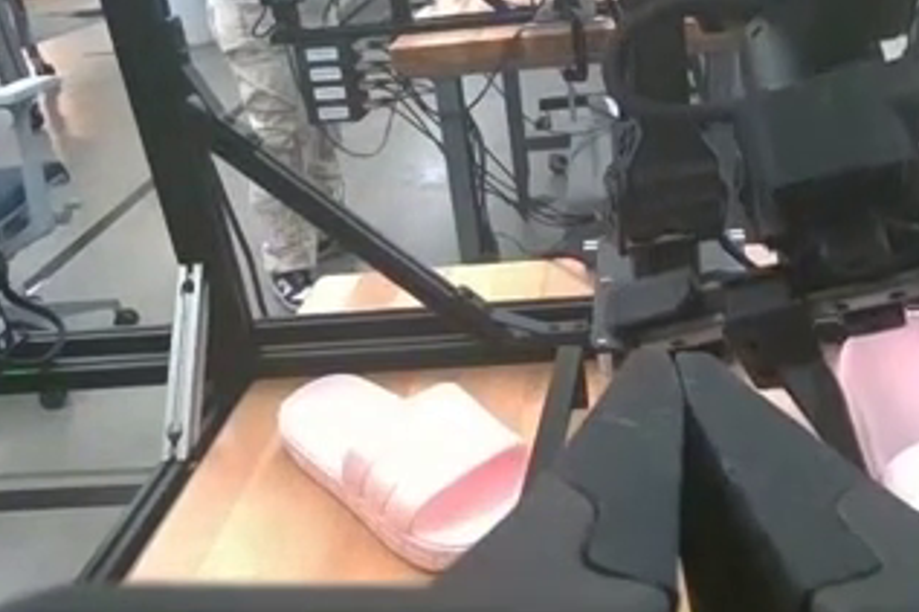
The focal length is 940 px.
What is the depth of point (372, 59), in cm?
214.0
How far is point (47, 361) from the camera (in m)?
0.811
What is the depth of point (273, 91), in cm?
223.1
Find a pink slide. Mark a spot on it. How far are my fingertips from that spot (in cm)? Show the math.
Where the fingertips would meet: at (670, 424), depth ≈ 10.9 cm
Pink slide: at (418, 459), depth ≈ 58.1 cm
Forward = object depth - fingertip depth = 58.1 - 10.9 = 47.2 cm
Right of the fingertips ≈ -10.9 cm
Down from the fingertips ≈ 10.2 cm
Total distance = √(forward² + right² + down²) = √(47.2² + (-10.9)² + 10.2²) = 49.5 cm
